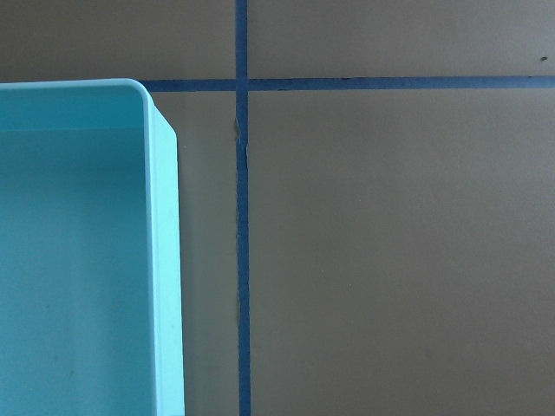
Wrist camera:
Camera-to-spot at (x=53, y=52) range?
Somewhere near 0.342 meters.
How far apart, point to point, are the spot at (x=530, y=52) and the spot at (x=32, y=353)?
That's roughly 0.504 meters.
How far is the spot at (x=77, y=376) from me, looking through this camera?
Depth: 0.347 meters.
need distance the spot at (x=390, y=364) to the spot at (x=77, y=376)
They're about 0.273 meters apart.
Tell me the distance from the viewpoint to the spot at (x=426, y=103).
Around 0.346 meters.
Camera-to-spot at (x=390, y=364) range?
Estimated at 0.351 meters.
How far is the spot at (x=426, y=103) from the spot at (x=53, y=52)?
Best guess: 0.323 meters.
